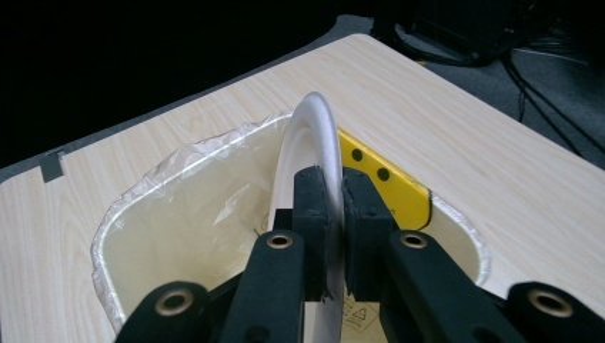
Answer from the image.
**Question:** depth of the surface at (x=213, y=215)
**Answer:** About 8.8 inches

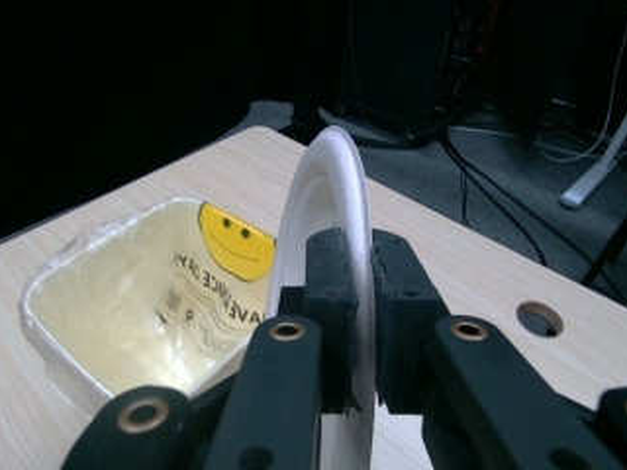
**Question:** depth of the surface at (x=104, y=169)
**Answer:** About 53.1 inches

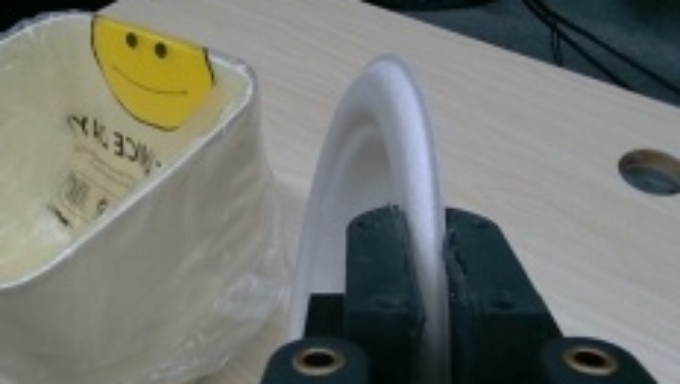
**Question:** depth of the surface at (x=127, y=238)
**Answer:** About 10.0 inches

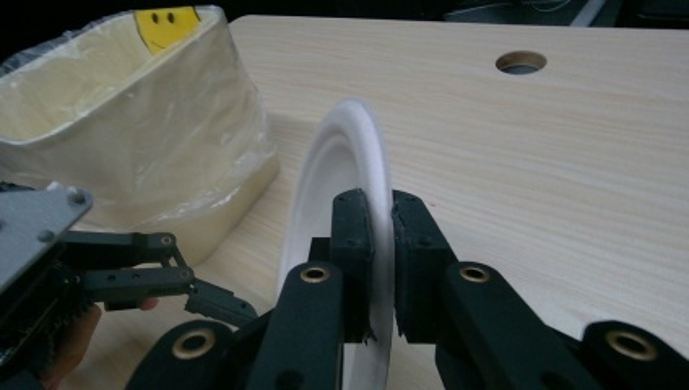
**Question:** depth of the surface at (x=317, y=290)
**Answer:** About 2.6 inches

